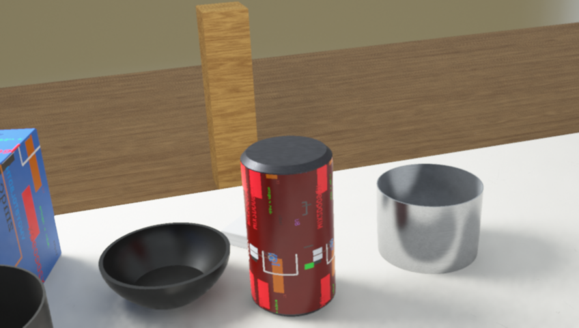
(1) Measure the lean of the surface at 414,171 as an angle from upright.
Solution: Roughly 0 deg
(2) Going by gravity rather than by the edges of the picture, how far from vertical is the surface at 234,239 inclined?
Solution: Roughly 0 deg
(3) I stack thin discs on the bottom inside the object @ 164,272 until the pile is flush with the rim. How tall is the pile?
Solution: Roughly 1.2 in
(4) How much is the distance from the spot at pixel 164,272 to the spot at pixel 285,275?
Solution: Roughly 5.0 in
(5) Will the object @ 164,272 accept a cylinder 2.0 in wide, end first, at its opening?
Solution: Yes
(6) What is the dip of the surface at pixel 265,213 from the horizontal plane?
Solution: Roughly 90 deg
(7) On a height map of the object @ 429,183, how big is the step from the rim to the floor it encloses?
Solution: Roughly 2.3 in
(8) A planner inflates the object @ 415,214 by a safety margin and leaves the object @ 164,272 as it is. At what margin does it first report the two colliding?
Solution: Roughly 5.0 in
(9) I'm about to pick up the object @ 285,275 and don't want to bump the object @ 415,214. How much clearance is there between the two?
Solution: Roughly 2.2 in
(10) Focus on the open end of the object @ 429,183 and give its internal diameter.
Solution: Roughly 3.4 in
